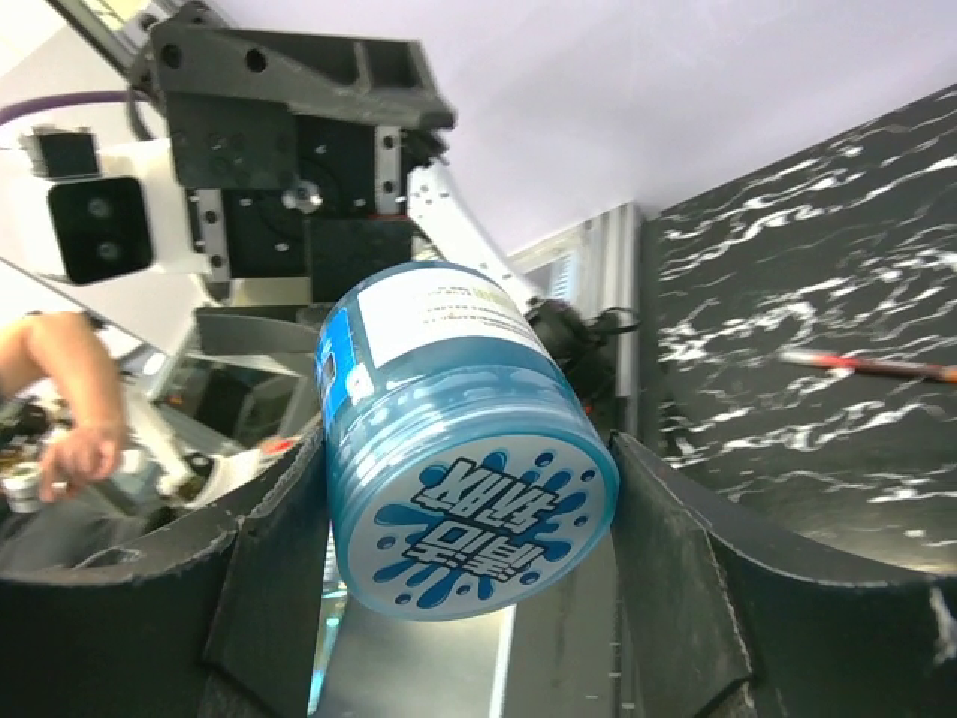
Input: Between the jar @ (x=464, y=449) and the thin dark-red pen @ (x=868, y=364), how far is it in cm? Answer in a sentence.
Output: I get 52.3 cm.
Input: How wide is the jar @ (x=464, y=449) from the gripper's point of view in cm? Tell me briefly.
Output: About 5.6 cm.
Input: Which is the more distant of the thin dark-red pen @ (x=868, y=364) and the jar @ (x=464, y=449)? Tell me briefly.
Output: Looks like the thin dark-red pen.
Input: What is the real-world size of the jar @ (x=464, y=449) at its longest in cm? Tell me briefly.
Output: About 9.0 cm, I think.
